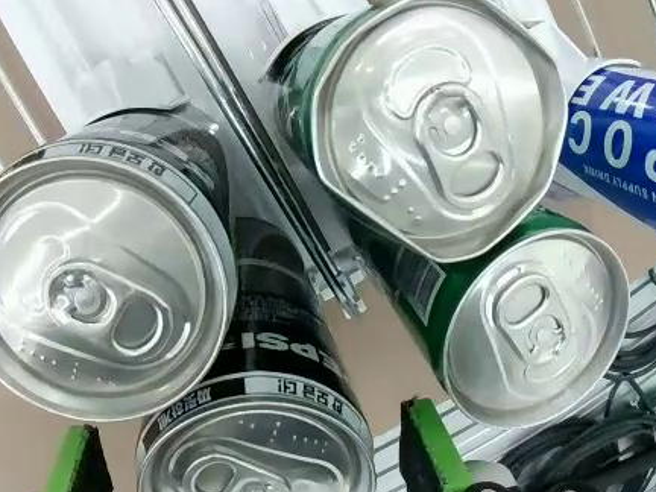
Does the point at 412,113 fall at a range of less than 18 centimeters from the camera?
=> Yes.
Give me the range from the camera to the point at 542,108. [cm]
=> 10.3
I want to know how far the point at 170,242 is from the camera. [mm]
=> 93
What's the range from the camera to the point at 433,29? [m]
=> 0.095
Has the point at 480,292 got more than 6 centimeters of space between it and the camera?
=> Yes.
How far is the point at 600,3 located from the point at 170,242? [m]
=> 0.255
